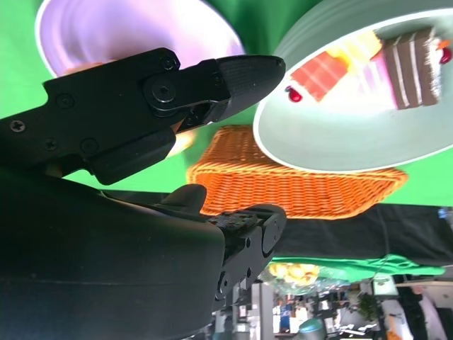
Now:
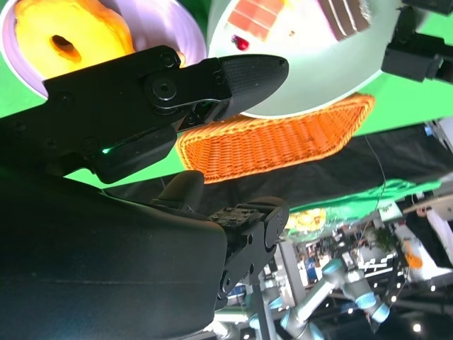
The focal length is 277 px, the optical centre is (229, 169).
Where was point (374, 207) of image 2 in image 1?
[370, 277]
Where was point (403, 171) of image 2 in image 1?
[408, 249]
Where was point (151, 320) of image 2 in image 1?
on the gripper
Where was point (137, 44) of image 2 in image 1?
hidden
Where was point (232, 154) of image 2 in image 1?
[242, 192]
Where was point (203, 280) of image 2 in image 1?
on the gripper
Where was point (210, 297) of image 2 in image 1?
on the gripper
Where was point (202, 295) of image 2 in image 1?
on the gripper
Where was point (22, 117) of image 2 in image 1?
on the gripper
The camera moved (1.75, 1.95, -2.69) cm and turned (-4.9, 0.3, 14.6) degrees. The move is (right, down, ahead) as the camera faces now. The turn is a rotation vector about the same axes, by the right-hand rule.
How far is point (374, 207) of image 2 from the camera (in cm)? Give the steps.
In image 1: (370, 277)
Lens distortion: small
Without the rotation = (370, 277) rotated by (4.9, -0.3, -14.6) degrees = (384, 213)
Parallax in x = 384 - 374 = 10 px
Pixels from centre = 384 - 229 = 155 px
Depth = (focal length · move right - pixels from centre · move ahead) / parallax = (277 · 1.75 - 155 · (-2.69)) / 10 = (484.75 - (-416.95)) / 10 = 901.7 / 10 = 90.2 cm
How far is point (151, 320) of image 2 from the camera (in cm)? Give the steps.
In image 1: it moves with the camera, so can't triangulate
Estimated depth ≈ 6.1 cm
